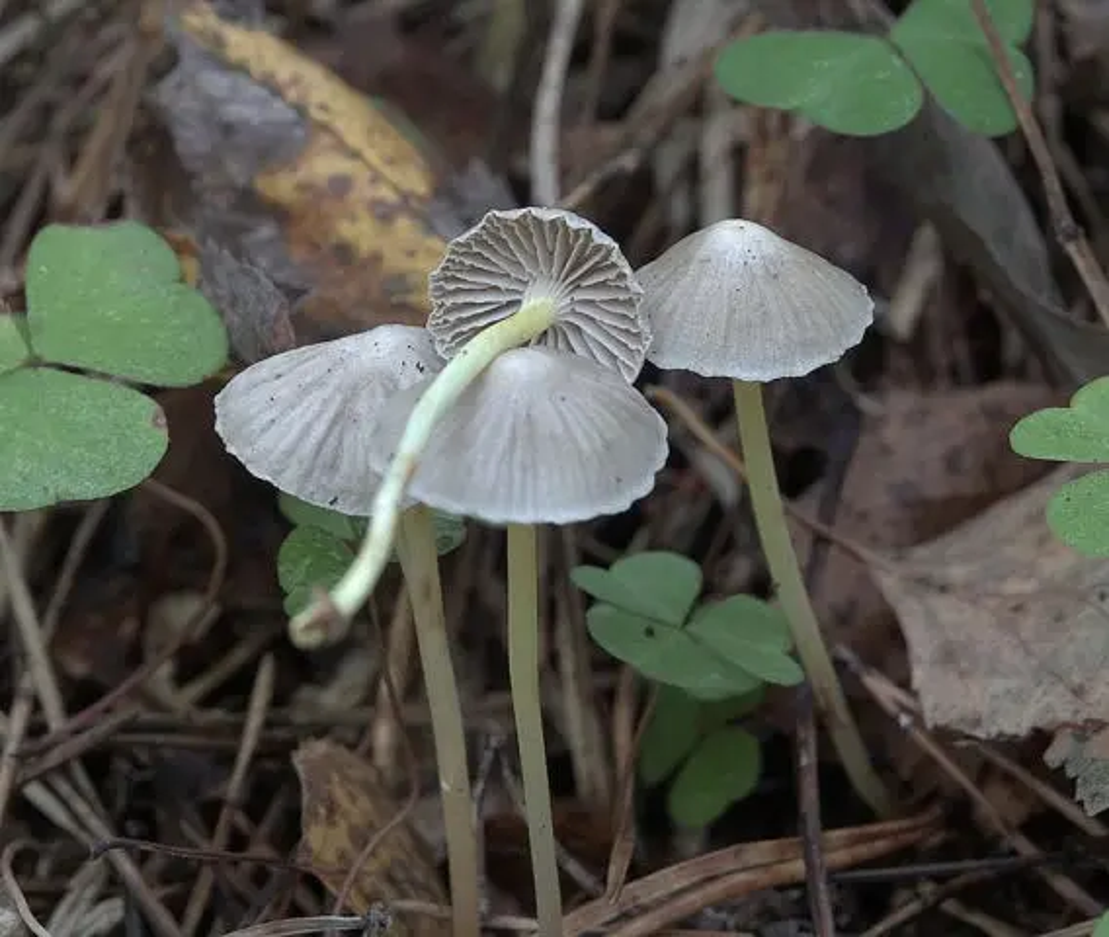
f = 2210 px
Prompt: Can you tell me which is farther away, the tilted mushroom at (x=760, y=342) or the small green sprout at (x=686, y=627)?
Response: small green sprout

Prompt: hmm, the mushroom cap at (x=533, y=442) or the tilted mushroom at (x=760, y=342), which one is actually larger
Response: tilted mushroom

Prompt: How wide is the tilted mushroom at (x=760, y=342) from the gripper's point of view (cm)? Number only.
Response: 1.9

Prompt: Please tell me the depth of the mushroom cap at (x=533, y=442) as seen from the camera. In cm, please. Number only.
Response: 17.3

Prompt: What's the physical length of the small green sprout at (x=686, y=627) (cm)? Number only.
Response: 2.5

